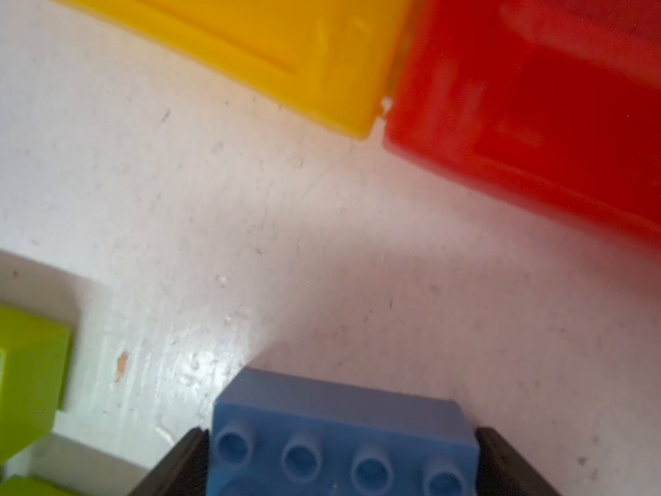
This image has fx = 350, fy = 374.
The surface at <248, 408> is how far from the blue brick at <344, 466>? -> About 26mm apart.
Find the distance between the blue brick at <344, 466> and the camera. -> Around 83mm.
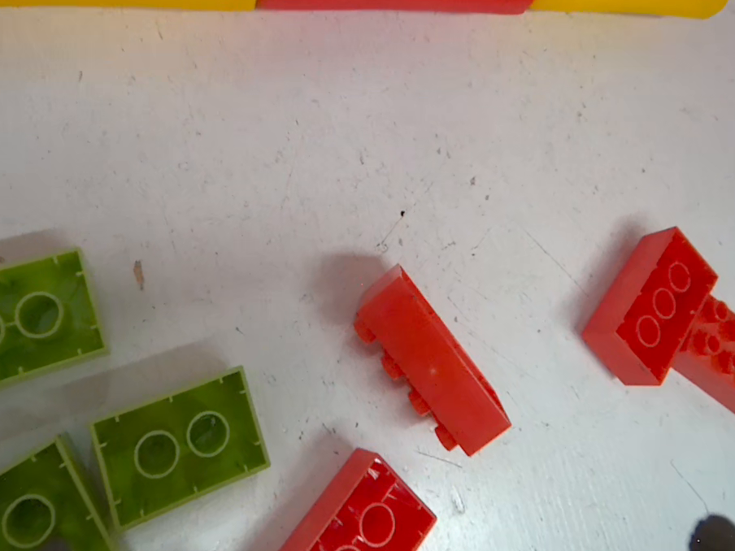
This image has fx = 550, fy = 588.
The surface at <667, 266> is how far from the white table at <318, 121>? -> About 168mm apart.
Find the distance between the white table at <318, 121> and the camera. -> Around 226mm.
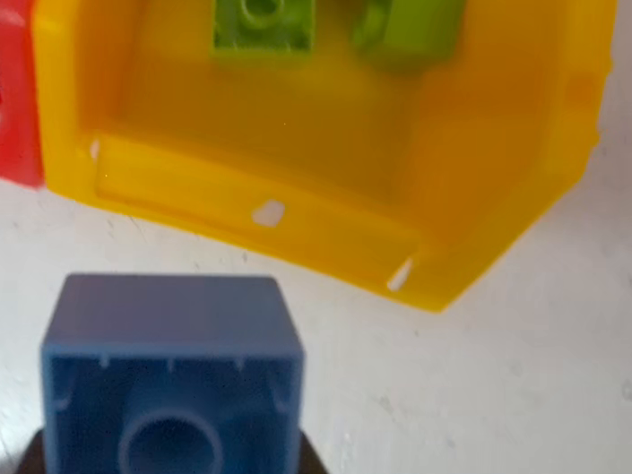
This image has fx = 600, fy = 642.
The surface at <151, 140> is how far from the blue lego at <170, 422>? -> About 93mm apart.
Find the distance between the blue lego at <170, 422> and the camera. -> Around 82mm.
